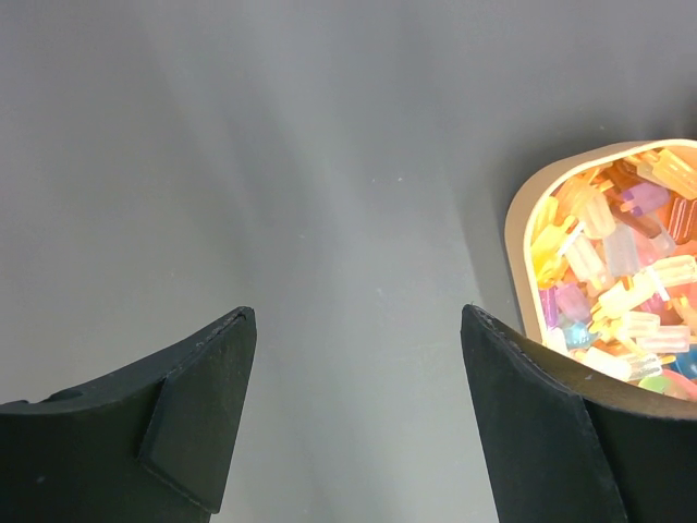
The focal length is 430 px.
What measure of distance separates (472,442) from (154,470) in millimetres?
251

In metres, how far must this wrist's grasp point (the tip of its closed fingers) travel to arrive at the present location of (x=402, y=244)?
0.107

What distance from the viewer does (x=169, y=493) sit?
8.3 cm

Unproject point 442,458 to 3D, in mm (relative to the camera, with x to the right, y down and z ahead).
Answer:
(60, 133, 288)

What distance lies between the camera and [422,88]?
0.738 ft

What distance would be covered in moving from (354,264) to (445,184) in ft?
0.228

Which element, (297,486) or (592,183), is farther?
(297,486)

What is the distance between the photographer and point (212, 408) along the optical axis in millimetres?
107

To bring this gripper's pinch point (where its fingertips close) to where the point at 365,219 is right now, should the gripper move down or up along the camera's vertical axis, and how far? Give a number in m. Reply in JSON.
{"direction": "up", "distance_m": 0.044}

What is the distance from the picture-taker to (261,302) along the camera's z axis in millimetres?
262

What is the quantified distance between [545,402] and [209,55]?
22.8cm

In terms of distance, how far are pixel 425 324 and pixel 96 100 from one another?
228mm

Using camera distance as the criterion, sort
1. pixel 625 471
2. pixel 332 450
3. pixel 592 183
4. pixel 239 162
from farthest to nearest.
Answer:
pixel 332 450 > pixel 239 162 > pixel 592 183 > pixel 625 471

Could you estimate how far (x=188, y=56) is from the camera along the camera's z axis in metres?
0.225

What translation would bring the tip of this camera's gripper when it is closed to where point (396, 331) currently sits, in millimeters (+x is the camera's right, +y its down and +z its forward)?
(26, 24, 115)

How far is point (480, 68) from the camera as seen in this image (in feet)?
0.725

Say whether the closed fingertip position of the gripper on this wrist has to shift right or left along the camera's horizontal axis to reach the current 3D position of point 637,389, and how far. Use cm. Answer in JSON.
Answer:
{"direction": "right", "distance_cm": 5.2}

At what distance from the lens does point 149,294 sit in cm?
26.4

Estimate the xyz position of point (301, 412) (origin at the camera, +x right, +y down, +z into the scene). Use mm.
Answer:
(-35, 100, 282)

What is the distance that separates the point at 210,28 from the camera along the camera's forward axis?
0.725 feet

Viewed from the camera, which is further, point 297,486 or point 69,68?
point 297,486

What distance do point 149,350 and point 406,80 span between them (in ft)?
0.747

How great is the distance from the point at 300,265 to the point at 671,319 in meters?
0.214

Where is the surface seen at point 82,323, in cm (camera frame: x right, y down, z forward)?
(-17.5, 3.9, 27.1)

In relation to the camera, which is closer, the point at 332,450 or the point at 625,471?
the point at 625,471

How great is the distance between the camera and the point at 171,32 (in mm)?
222

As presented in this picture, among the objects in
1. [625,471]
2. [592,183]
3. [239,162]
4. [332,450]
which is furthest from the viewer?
[332,450]
